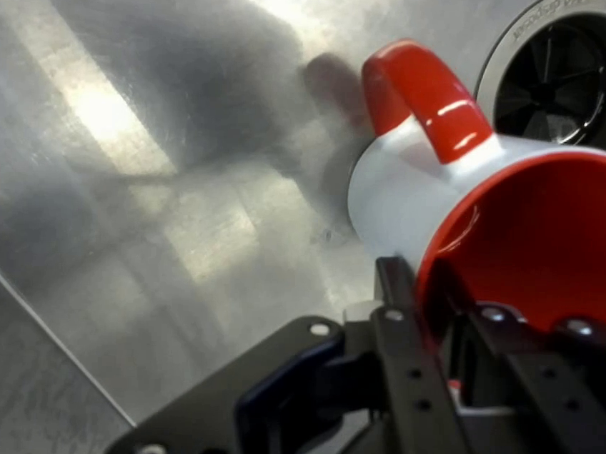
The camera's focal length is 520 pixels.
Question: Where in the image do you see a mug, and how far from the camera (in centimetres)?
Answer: (404, 195), 17.9 cm

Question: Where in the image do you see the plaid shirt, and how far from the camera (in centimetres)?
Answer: This image doesn't seem to have a plaid shirt in it.

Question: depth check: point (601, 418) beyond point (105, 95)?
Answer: no

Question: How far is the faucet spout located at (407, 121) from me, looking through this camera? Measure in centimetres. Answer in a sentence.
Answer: I'd need a view that shows the faucet spout, and this one doesn't.

